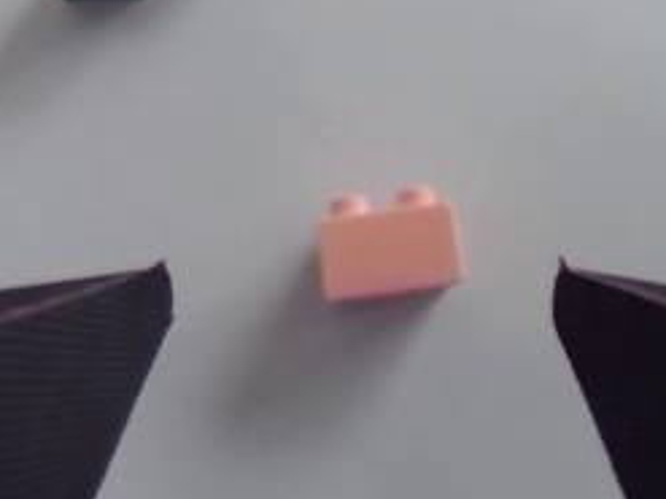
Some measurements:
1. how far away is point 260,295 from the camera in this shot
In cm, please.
16.9
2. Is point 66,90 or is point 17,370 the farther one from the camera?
point 66,90
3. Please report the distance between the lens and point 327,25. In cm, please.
17.6
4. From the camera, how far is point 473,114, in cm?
17.0
